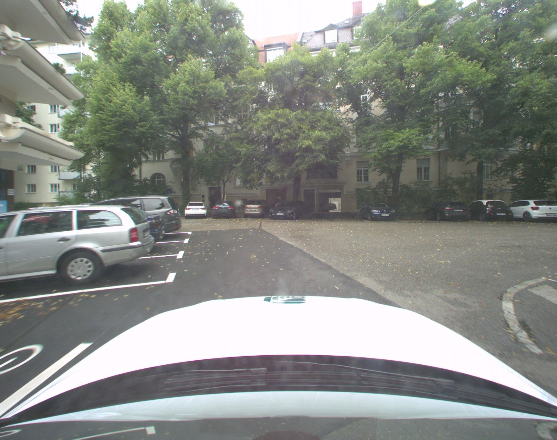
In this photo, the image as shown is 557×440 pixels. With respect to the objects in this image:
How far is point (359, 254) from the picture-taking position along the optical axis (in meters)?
6.83

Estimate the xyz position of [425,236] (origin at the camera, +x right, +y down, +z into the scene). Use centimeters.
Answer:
(555, 59, 971)

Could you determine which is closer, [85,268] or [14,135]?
[85,268]

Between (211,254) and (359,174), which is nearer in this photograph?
(211,254)

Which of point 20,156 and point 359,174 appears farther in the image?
point 359,174

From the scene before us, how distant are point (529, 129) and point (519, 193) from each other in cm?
696

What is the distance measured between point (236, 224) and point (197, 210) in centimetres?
695

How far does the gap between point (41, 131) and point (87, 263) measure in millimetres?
8474

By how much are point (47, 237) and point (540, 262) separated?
1030 cm

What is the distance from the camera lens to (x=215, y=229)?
510 inches

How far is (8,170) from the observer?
10075mm

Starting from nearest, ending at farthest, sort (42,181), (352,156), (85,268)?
(85,268)
(352,156)
(42,181)

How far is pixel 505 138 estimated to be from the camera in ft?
61.6

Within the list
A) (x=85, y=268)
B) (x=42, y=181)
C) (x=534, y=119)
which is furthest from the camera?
(x=42, y=181)

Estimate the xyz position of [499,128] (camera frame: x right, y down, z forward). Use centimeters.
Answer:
(1464, -603, 1643)

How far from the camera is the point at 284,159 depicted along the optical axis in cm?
1820

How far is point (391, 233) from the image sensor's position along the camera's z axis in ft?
34.5

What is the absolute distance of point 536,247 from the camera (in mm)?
7642

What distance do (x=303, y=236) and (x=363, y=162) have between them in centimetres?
2091

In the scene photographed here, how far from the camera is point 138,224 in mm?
5415

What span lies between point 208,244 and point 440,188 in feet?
67.3

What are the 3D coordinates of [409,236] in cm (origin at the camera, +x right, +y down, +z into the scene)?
(492, 60, 972)

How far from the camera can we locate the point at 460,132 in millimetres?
20738
